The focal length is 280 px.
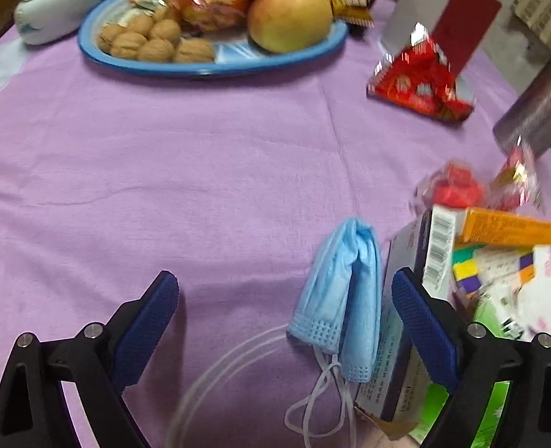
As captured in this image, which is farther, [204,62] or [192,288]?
[204,62]

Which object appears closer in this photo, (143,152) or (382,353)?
(382,353)

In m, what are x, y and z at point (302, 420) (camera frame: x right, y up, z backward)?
(0.013, -0.102, -0.117)

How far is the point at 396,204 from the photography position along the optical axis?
180 millimetres

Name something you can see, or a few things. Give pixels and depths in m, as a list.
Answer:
- blue plate (213, 65): 0.181 m
- blue face mask (342, 286): 0.114 m
- white carton (398, 340): 0.106 m
- red-white box (443, 6): 0.176 m
- orange box (507, 228): 0.139 m
- red snack packet (416, 88): 0.219 m

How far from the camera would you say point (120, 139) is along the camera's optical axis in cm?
16.8

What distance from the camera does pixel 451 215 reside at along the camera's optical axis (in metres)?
0.119

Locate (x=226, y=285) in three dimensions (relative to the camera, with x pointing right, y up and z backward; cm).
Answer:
(-2.6, -3.2, -14.1)

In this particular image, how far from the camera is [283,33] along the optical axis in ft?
0.655

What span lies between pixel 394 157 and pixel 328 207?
7.8 centimetres

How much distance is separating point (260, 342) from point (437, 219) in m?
0.106

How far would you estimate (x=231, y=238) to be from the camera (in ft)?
0.500

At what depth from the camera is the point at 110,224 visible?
0.471 ft

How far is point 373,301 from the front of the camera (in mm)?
112

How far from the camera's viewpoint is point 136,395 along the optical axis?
10.9cm

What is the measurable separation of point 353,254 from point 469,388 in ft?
0.257

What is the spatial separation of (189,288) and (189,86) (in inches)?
6.16

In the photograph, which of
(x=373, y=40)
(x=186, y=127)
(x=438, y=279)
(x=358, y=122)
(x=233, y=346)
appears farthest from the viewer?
(x=373, y=40)
